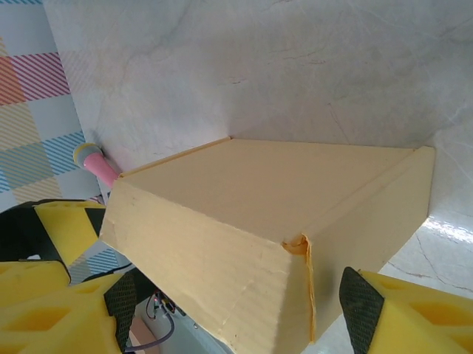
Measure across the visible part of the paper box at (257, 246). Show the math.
Physical size ≈ 16.5 cm
Edge pixels: (104, 241), (395, 252)
Apparent size = √((395 - 104)² + (252 - 241)²) = 291 px
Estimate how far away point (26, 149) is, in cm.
62.4
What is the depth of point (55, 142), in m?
0.658
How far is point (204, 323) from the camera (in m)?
0.112
